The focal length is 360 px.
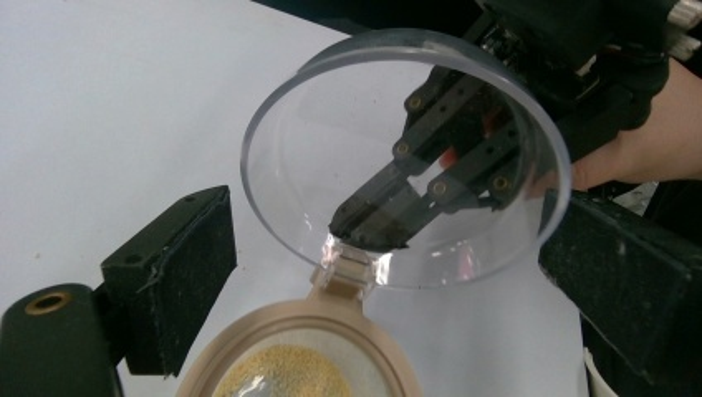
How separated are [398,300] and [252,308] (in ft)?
0.296

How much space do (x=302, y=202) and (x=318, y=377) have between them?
0.133m

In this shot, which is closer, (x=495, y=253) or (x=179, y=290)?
(x=179, y=290)

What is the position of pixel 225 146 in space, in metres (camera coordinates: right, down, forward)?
(-0.090, -0.038, 0.259)

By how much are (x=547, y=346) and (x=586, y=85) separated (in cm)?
18.0

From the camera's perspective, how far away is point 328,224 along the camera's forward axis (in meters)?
0.114

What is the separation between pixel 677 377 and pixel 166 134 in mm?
278

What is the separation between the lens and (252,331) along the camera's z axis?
0.118 meters

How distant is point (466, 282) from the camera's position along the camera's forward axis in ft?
0.359

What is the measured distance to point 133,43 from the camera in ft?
0.945

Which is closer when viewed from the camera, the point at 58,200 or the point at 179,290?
the point at 179,290

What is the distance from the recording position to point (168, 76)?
0.279 m

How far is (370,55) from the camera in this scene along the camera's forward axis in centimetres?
6.9

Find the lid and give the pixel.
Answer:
(398,149)

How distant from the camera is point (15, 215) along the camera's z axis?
204 mm

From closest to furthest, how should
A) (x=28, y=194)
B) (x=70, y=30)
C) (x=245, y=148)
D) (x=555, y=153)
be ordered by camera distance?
(x=555, y=153) < (x=245, y=148) < (x=28, y=194) < (x=70, y=30)

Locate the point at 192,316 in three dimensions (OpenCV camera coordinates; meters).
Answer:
(-0.034, 0.025, 0.076)

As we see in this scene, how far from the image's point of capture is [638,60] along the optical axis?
131 millimetres
